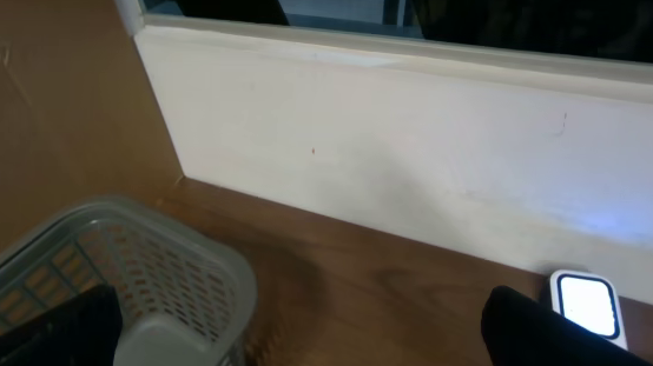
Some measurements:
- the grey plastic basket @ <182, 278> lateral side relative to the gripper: Left
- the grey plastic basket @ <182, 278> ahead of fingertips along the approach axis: 32 centimetres
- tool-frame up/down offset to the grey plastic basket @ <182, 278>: Down 28 centimetres
